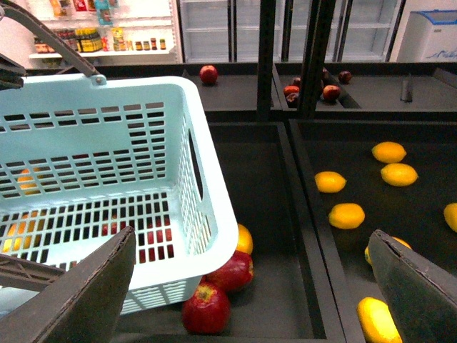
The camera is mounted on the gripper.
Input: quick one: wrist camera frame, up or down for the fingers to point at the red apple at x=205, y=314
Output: Down
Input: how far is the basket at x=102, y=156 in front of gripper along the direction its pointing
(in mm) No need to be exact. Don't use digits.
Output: Three hundred five millimetres
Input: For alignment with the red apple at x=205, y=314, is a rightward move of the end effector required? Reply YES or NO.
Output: NO
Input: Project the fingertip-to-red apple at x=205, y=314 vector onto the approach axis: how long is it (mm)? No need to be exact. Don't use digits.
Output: One hundred eighty-four millimetres
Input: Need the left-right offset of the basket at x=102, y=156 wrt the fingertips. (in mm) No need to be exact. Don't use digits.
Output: Left by one hundred ninety-nine millimetres
